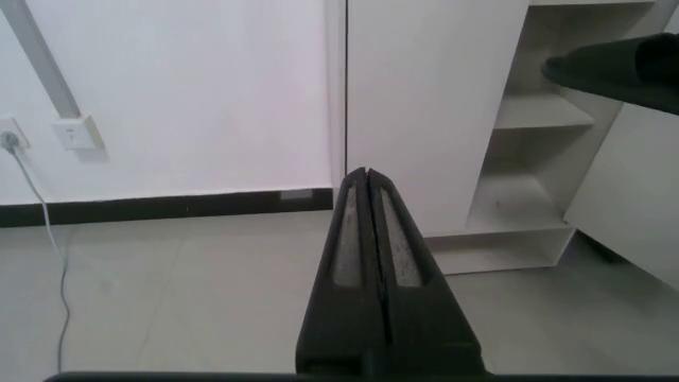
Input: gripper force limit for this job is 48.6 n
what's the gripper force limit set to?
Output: 48.6 n
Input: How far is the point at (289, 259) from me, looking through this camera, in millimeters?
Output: Looks like 736 mm.
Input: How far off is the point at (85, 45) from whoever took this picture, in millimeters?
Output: Depth: 604 mm.
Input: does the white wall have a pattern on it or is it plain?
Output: it's plain
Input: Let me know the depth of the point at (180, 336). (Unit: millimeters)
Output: Close to 615 mm.
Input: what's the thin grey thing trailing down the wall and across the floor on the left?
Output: a power cord
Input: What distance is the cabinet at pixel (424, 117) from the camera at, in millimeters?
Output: 486 mm, roughly.
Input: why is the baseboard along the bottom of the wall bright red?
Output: it's not red, it's black
